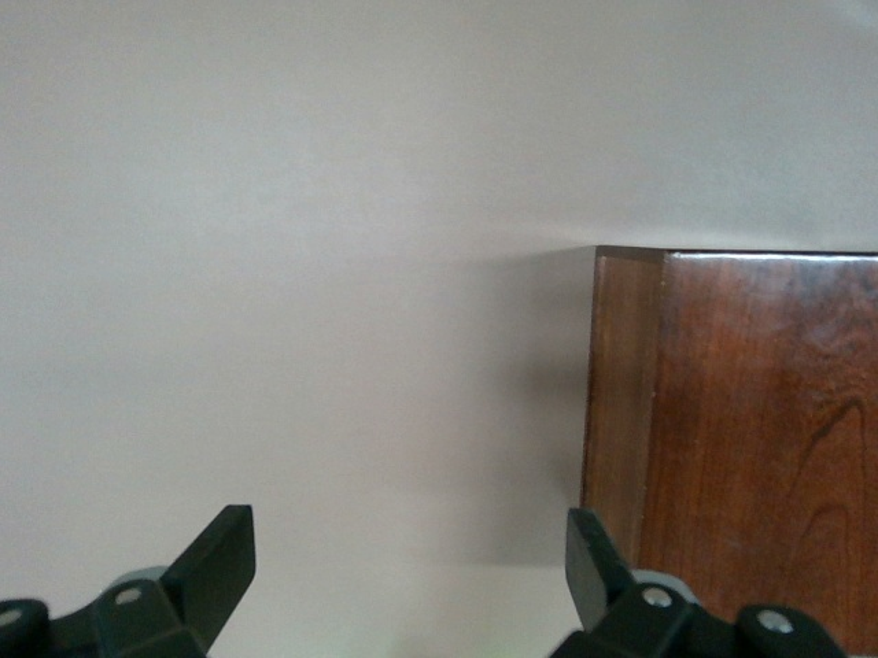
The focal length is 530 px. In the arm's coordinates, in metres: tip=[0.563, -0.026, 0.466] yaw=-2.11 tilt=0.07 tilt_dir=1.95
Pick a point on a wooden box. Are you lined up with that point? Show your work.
Wooden box: at (730, 479)
Spot straight below the gripper: (451, 330)
Gap right in the picture ≈ 0.232 m
Gap up in the picture ≈ -0.098 m
Picture right, in the arm's axes = (cos(yaw), sin(yaw)) = (cos(-2.11), sin(-2.11)) = (-0.513, -0.858)
Picture up, in the arm's axes = (-sin(yaw), cos(yaw)) = (0.858, -0.513)
Move = gap right × picture right + gap up × picture up = 0.232 × (-0.513, -0.858) + (-0.098) × (0.858, -0.513) = (-0.203, -0.149) m
Target = tip + move = (0.563, -0.026) + (-0.203, -0.149) = (0.360, -0.175) m
Distance to move = √((-0.203)² + (-0.149)²) = 0.252 m
Lined up (within 0.02 m)? 0.252 ≥ 0.02, so no
